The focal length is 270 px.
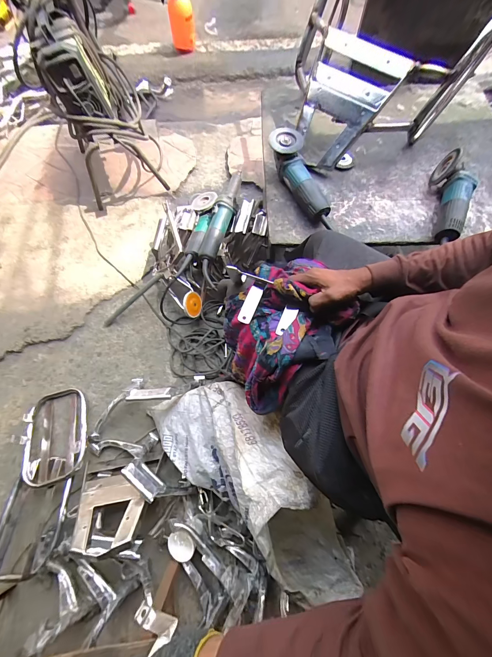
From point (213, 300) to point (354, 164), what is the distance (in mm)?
682

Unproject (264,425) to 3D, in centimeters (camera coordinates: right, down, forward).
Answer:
(4.2, 22.3, 62.2)

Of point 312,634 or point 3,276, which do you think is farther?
point 3,276

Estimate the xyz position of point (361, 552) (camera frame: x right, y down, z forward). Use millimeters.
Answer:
(361, 696, 847)

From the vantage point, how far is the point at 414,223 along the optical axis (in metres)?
0.797

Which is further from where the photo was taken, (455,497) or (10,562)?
(10,562)

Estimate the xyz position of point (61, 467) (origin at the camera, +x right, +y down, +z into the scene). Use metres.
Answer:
(-0.598, 0.450, 0.882)

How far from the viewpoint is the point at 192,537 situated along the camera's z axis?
759 mm

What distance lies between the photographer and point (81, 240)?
1212 millimetres

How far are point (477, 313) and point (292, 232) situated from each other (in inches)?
23.09

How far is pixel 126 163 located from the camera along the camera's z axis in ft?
4.382

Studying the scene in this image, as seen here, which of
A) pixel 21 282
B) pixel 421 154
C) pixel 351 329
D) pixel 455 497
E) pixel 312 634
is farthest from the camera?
pixel 21 282

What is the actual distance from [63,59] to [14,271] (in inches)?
31.55

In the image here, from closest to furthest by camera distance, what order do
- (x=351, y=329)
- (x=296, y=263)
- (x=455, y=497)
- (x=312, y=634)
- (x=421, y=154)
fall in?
1. (x=455, y=497)
2. (x=312, y=634)
3. (x=351, y=329)
4. (x=296, y=263)
5. (x=421, y=154)

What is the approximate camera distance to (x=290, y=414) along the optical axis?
482 mm

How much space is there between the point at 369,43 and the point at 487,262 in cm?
127.4

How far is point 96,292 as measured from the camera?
44.41 inches

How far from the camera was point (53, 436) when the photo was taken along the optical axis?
96.8 centimetres

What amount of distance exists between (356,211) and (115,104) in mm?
1291

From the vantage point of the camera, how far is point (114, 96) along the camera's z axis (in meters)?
1.255

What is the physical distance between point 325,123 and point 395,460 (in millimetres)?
1270

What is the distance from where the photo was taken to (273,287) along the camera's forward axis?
522 mm

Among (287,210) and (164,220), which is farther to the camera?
(164,220)
